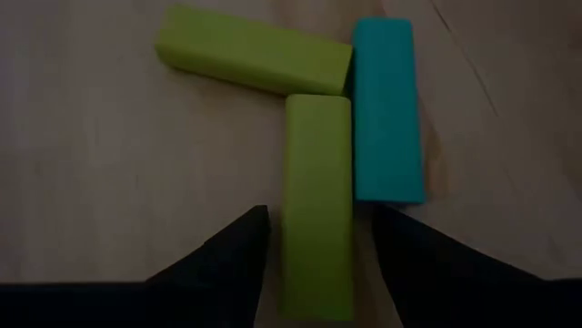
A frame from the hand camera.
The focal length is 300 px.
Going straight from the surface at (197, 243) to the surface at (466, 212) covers 104 mm.
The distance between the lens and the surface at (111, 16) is 134 mm.
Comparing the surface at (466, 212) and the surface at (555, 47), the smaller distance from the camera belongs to the surface at (466, 212).
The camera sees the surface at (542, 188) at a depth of 117 mm.
